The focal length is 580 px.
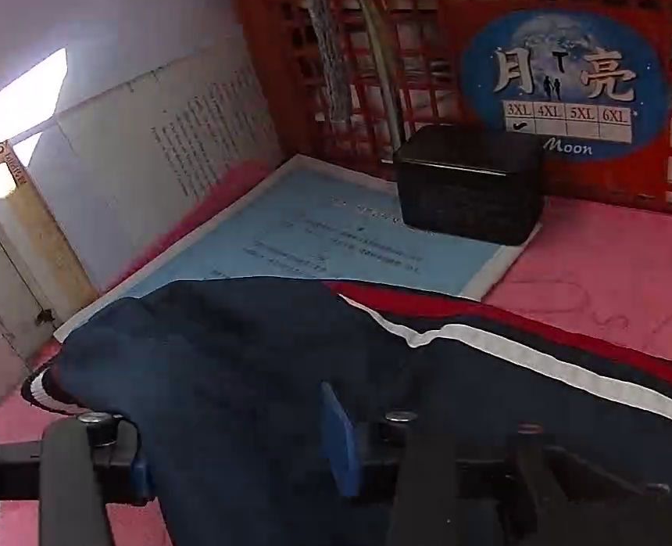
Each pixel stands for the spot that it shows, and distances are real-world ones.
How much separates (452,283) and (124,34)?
20.4 cm

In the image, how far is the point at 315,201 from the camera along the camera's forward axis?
0.322 meters

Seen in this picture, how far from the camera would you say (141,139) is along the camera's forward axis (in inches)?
11.56

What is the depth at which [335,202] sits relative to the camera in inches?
12.51

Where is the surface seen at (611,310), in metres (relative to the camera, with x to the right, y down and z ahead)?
(0.111, 0.015, 0.216)

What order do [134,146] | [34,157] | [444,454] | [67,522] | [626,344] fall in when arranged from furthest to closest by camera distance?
[134,146] > [34,157] > [626,344] > [444,454] > [67,522]

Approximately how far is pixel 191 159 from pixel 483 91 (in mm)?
165

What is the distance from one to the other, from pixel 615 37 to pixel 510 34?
0.050m

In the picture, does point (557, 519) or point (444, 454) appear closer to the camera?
point (557, 519)

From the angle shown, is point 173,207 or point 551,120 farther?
point 173,207

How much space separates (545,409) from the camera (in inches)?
6.01

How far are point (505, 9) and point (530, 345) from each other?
0.505ft

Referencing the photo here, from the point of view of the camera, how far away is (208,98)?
1.051ft

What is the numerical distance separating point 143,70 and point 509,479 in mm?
273

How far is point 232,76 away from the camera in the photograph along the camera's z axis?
329 millimetres

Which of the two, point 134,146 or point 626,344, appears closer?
point 626,344

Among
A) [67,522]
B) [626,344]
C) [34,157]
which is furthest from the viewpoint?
[34,157]

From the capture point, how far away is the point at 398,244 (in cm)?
27.8

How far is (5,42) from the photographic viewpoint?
22.1 cm

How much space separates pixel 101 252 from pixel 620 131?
10.40 inches

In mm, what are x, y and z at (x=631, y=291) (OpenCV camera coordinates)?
(123, 8, 220)

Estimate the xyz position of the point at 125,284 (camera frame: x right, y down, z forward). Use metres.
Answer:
(-0.111, 0.006, 0.297)

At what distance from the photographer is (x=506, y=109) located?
0.884ft
